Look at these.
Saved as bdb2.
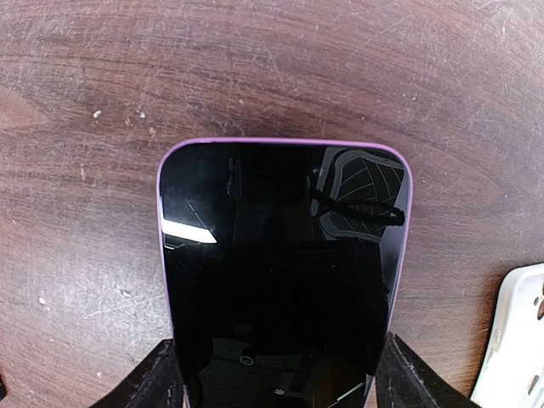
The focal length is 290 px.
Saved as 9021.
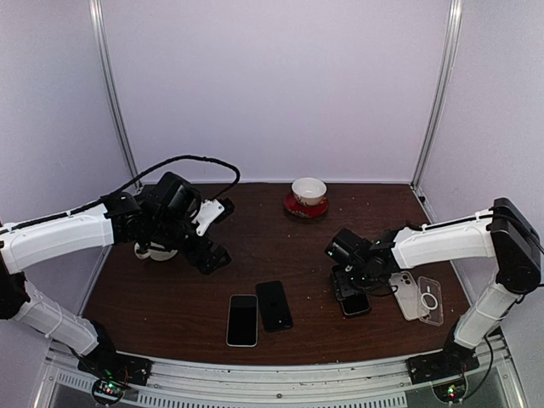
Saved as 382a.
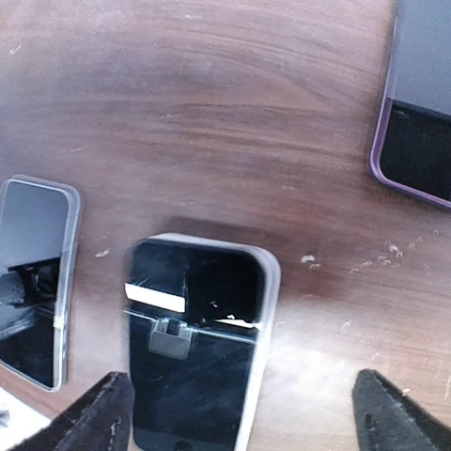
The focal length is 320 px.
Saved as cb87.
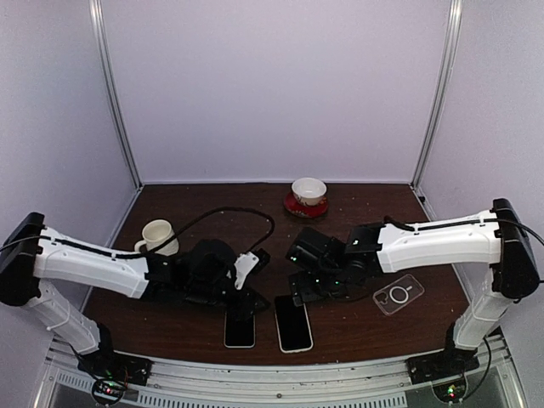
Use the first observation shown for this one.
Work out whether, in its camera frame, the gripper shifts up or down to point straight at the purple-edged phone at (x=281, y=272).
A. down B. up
B. up
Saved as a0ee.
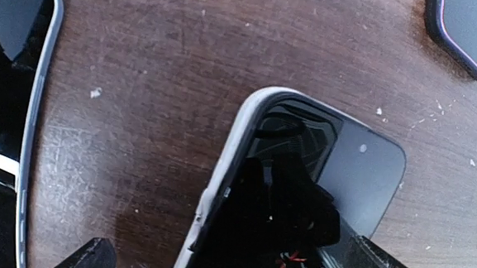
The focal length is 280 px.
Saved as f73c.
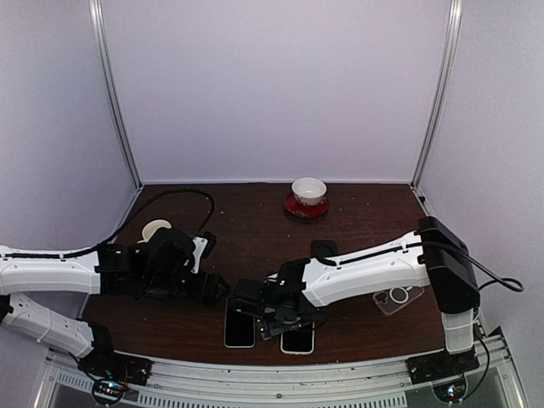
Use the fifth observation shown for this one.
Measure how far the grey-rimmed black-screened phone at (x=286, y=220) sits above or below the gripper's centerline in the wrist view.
Up: 0.5 cm
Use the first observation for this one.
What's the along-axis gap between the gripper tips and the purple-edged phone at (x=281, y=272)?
1.8 cm
